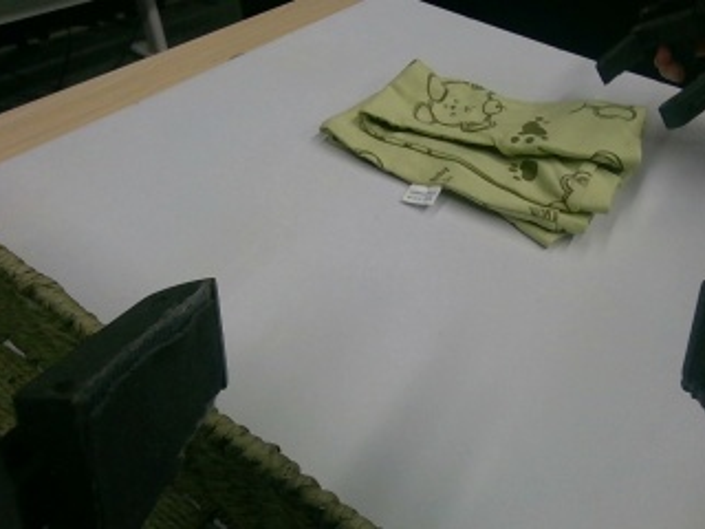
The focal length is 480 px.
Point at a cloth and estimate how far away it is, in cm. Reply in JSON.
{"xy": [534, 159], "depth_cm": 37.7}
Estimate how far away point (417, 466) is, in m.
0.233
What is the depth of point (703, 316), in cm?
8.3
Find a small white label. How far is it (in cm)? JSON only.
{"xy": [419, 192], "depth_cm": 36.2}
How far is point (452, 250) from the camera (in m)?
0.333
